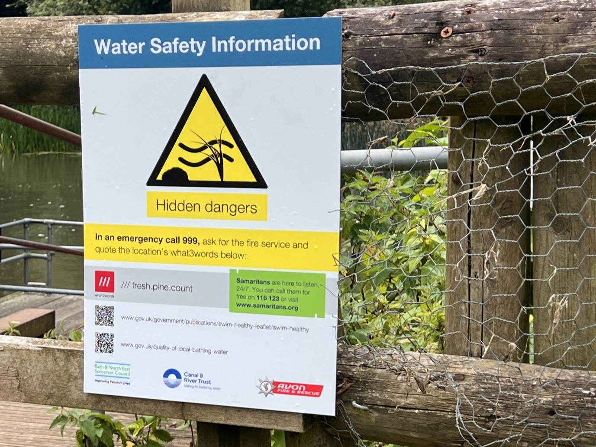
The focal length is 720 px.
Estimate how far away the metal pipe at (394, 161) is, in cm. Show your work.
Edge pixels: (340, 161), (448, 157)
Actual size ~ 31.4 cm
Size in the image = sqrt((448 - 340)**2 + (161 - 157)**2) = 108 px
Depth = focal length * actual size / size in the image = 720 * 31.4 / 108 = 209.3 cm
